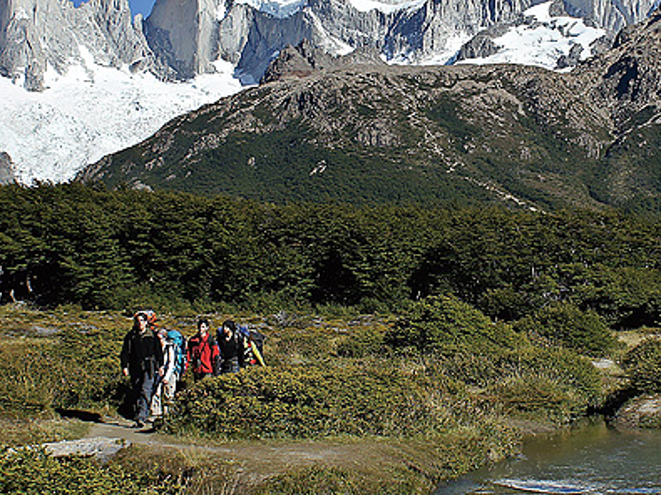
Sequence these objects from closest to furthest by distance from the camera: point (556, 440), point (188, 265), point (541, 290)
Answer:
point (556, 440), point (541, 290), point (188, 265)

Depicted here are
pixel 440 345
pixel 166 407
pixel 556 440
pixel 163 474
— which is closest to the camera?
pixel 163 474

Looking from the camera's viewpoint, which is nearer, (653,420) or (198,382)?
(198,382)

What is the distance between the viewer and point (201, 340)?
956 inches

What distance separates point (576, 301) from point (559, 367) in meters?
31.4

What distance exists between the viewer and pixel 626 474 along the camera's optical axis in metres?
21.0

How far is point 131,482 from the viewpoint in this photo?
10.0 m

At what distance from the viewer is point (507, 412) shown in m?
30.0

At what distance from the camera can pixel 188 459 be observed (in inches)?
708

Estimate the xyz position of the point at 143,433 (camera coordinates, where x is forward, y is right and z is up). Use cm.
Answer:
(2077, -371, -376)

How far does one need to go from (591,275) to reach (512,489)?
163 feet

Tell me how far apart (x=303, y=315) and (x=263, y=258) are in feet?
24.5

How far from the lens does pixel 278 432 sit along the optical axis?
21.7 metres

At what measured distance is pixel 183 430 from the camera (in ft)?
70.4

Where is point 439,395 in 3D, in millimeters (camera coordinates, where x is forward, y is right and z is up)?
(27408, 3076, -4145)

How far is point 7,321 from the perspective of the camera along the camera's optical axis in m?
58.1

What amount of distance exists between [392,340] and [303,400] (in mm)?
17307

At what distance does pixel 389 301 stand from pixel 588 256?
1658 cm

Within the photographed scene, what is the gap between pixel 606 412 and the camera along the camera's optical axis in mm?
31990

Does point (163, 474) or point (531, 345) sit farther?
point (531, 345)

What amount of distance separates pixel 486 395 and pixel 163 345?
42.7ft

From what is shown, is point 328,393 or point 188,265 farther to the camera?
point 188,265

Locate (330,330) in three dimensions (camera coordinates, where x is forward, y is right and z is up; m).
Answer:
(58.11, 0.13, -4.84)
